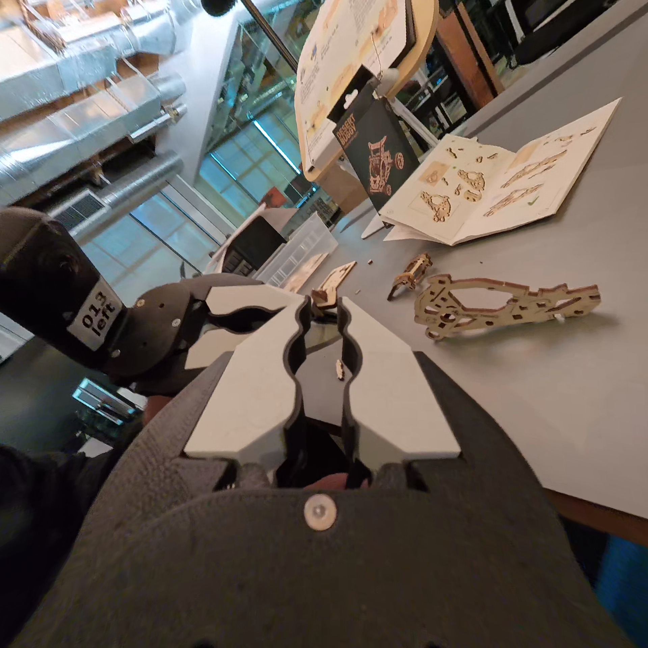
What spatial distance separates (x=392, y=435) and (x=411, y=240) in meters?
0.364

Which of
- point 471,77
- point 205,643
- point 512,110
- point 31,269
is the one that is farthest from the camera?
point 471,77

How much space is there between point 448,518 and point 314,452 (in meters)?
0.200

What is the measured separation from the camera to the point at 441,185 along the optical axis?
316mm

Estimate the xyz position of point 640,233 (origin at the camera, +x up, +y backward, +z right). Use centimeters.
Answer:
(4.9, -14.8, 17.2)

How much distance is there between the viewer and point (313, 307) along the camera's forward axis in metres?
0.154

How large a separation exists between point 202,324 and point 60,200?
5.382 meters

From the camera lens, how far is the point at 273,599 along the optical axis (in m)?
0.040

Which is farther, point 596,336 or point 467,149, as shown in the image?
point 467,149

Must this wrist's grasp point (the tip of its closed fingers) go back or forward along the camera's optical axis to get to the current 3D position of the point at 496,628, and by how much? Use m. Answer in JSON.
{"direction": "back", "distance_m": 0.115}

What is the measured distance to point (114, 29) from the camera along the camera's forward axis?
230.8 centimetres

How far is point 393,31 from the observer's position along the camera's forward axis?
36.7 cm

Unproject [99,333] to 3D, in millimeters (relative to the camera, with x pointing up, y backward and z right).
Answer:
(-6, -173, -143)

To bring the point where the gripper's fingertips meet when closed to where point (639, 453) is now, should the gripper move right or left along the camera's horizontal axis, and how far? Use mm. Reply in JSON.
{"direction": "right", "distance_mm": 110}

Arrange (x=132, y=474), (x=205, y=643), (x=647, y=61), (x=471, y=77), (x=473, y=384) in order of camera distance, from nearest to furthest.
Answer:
(x=205, y=643)
(x=132, y=474)
(x=473, y=384)
(x=647, y=61)
(x=471, y=77)

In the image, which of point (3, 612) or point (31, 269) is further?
point (3, 612)

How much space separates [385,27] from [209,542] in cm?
57.4

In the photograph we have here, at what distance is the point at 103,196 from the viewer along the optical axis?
3854mm

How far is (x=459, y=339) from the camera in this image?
19.1 centimetres

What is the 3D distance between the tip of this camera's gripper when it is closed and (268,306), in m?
0.043

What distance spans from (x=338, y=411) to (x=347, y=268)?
0.331 meters

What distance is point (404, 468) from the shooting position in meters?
0.062

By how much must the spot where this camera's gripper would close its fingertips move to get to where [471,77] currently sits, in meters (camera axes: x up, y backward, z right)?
(1.762, -1.809, 1.067)

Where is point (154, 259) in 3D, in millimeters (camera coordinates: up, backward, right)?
(1141, -4824, -3015)

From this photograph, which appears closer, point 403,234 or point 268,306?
point 268,306

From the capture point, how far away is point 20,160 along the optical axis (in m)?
2.427

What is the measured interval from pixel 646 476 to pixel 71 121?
4241 mm
